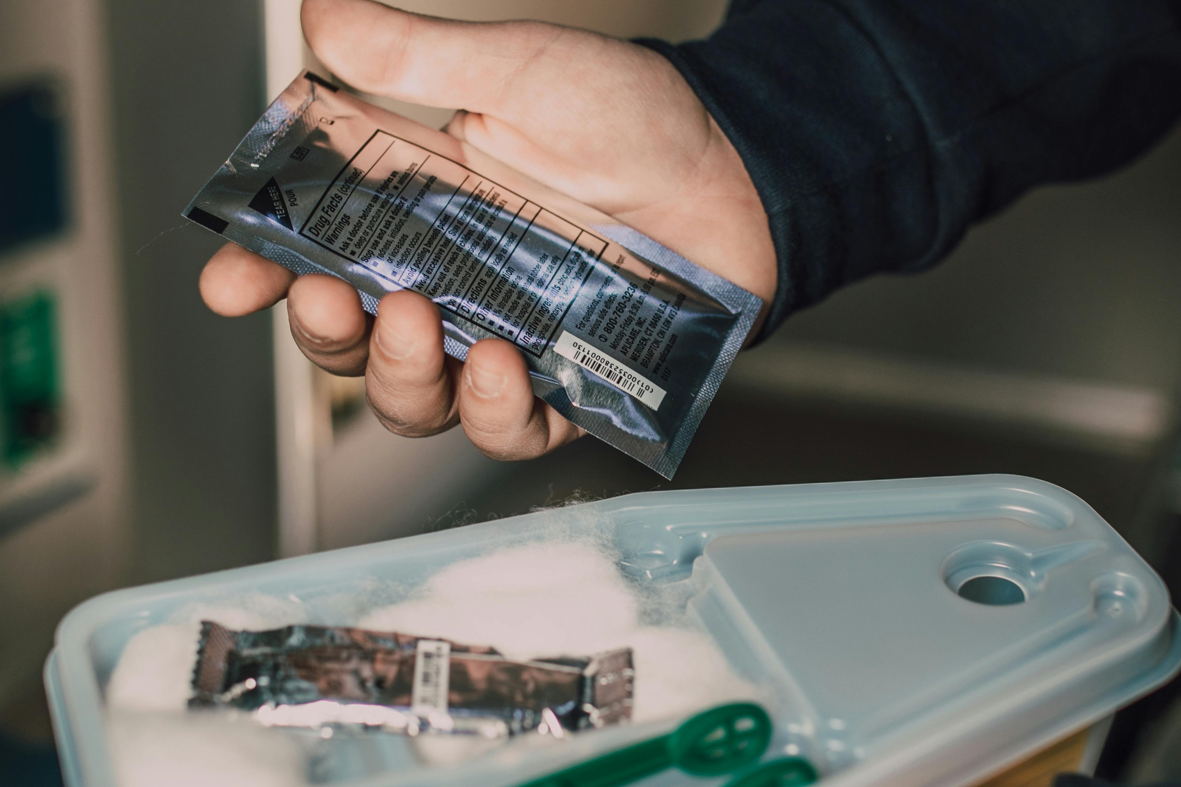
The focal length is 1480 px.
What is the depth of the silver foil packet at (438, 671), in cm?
38.7
